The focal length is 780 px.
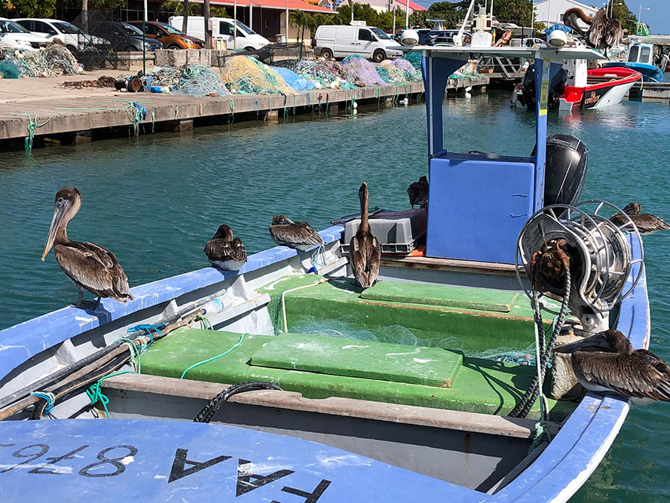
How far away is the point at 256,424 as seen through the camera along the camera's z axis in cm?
506

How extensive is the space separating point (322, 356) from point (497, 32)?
5191cm

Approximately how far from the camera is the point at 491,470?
15.4ft

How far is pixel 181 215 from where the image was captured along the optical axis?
14813 mm

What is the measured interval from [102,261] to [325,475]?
2.70 meters

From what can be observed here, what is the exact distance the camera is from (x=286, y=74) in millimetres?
31714

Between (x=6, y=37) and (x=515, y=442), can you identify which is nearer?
(x=515, y=442)

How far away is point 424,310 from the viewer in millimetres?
6736

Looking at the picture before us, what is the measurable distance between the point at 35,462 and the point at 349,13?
6856cm

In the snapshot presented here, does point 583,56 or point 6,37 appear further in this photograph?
point 6,37

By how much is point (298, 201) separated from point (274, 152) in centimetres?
622

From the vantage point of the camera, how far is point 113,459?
403 centimetres

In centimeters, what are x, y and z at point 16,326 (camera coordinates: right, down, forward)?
(-217, 51, 532)

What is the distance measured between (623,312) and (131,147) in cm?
1795

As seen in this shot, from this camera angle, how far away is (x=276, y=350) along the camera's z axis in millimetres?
5632

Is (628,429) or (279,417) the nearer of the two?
(279,417)

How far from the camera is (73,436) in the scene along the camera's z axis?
14.1ft

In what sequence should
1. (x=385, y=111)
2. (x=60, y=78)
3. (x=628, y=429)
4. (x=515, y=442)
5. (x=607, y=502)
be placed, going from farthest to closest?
(x=385, y=111)
(x=60, y=78)
(x=628, y=429)
(x=607, y=502)
(x=515, y=442)

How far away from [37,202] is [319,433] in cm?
1189

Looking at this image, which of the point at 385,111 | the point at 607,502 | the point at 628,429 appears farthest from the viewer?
the point at 385,111

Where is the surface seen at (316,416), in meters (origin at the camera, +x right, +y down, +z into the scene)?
(-0.11, 1.04, 4.89)

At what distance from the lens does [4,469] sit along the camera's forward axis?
13.1ft

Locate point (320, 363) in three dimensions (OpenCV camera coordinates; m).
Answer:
(-0.10, 0.77, 5.37)
